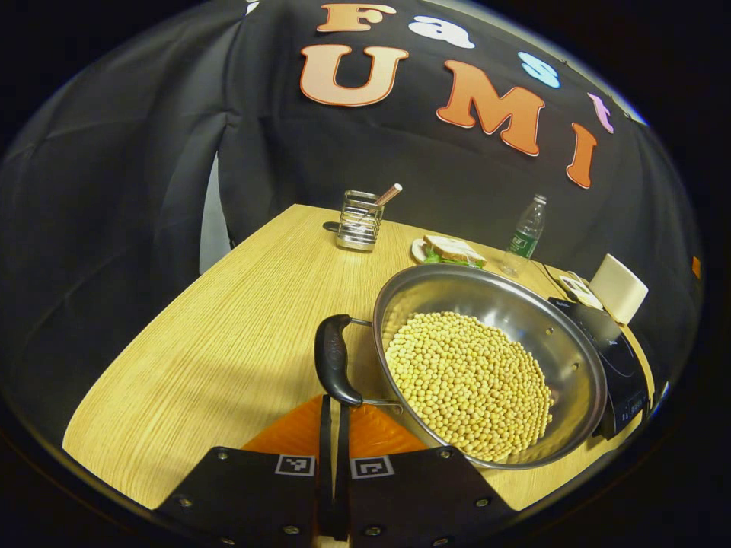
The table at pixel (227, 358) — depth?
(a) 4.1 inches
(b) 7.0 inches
(b) 7.0 inches
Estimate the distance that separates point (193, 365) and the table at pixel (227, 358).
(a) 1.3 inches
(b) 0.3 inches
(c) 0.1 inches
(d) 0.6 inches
(a) 1.3 inches
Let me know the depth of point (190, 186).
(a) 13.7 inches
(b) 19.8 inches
(b) 19.8 inches
